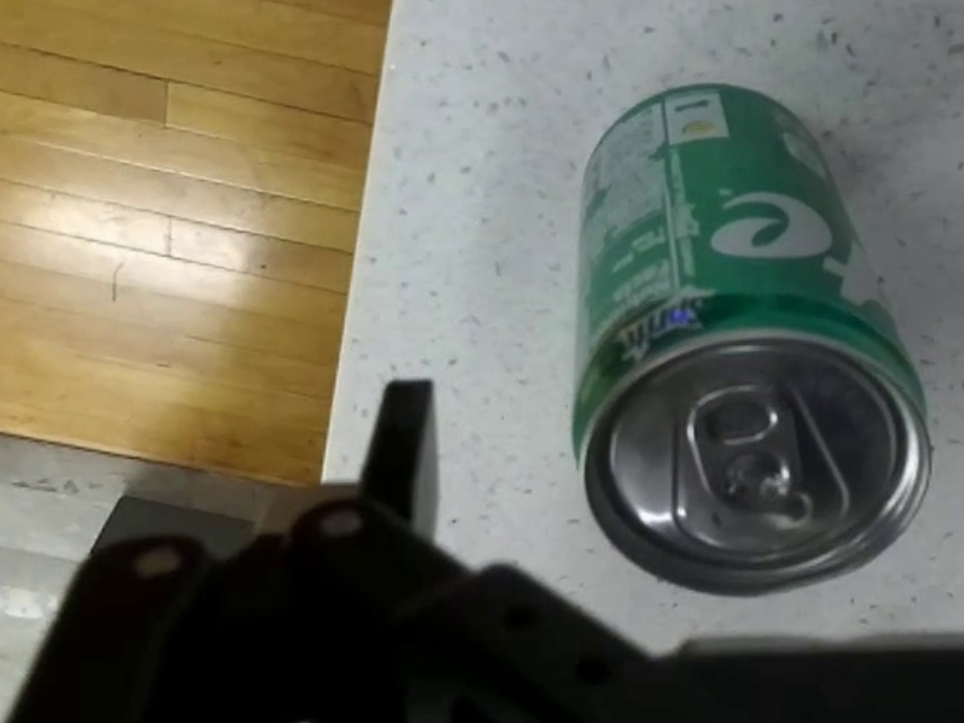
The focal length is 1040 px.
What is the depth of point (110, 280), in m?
1.31
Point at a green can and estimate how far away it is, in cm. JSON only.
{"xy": [747, 385], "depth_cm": 15.4}
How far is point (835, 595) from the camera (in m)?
0.33
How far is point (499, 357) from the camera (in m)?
0.28
